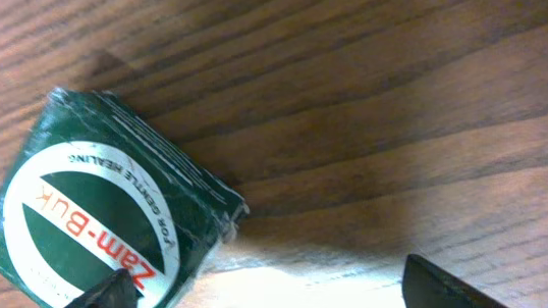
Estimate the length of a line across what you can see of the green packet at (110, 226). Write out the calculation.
Real span ≈ 6.3 cm
Edges: (19, 154), (188, 289)
Span in pixels = sqrt((188 - 19)^2 + (289 - 154)^2) = 216 px
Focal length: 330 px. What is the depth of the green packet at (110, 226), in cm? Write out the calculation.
Distance from the camera = focal length * real span / span in pixels = 330 * 6.3 / 216 = 9.6 cm
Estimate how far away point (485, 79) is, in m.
0.100
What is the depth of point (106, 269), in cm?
9.5
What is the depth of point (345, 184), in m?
0.109
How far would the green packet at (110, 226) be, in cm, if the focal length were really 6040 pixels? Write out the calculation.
Distance from the camera = focal length * real span / span in pixels = 6040 * 6.3 / 216 = 176.2 cm
